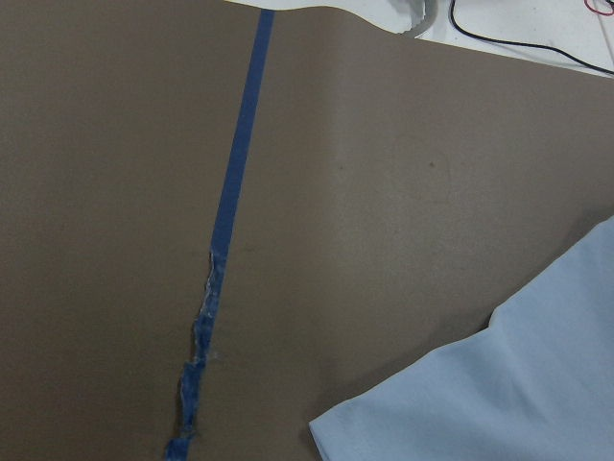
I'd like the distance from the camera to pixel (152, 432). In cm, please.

~19.4 centimetres

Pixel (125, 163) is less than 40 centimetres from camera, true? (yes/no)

Yes

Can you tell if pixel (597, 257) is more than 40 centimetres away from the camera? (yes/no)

No

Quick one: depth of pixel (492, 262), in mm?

~262 millimetres

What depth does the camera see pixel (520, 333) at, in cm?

~24.3 centimetres

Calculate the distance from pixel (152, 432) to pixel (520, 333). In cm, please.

~19.3 centimetres

